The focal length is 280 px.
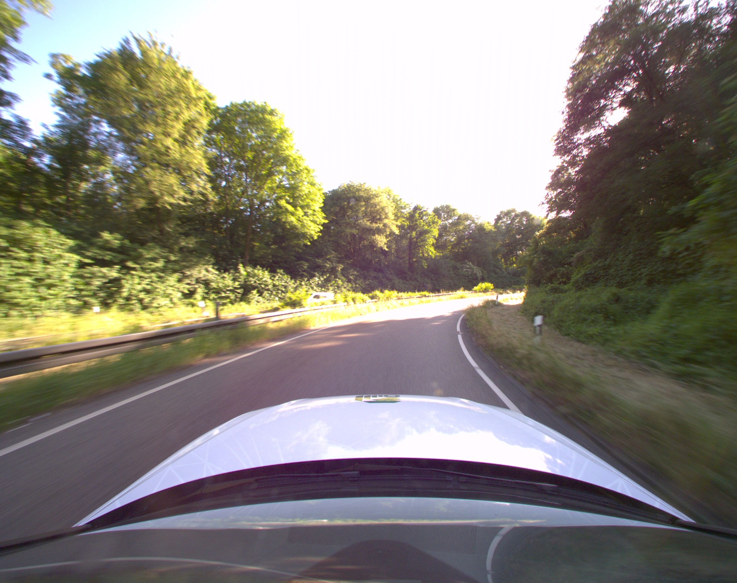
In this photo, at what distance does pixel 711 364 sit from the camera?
16.2 feet

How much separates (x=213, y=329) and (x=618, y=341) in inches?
410

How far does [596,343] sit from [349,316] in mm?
10503

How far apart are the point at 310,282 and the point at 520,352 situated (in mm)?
27359

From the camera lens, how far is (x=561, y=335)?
383 inches

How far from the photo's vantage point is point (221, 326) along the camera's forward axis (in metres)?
7.19

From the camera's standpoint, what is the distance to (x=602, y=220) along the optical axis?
1553 centimetres

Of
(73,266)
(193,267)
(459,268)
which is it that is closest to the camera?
(73,266)

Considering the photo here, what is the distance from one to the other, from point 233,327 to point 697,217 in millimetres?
10588

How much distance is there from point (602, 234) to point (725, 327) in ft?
44.3

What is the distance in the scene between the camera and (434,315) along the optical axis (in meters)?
16.1

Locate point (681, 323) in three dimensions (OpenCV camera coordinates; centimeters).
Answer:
(686, 74, 615)

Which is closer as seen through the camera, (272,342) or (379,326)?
(272,342)

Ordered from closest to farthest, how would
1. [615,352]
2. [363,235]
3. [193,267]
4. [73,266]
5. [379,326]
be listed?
[615,352] → [379,326] → [73,266] → [193,267] → [363,235]

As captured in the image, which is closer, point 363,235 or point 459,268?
point 363,235

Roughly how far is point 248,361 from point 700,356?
28.7 feet

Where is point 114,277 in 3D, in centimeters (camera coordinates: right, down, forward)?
(-1539, -75, 1640)

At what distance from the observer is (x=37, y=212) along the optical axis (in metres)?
25.1

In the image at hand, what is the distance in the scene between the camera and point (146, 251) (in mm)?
17765

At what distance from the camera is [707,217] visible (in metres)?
5.42

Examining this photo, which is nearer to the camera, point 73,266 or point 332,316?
point 332,316

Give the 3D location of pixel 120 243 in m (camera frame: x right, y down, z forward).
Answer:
(-16.18, -2.91, 17.63)

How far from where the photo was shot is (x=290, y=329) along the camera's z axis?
9724mm
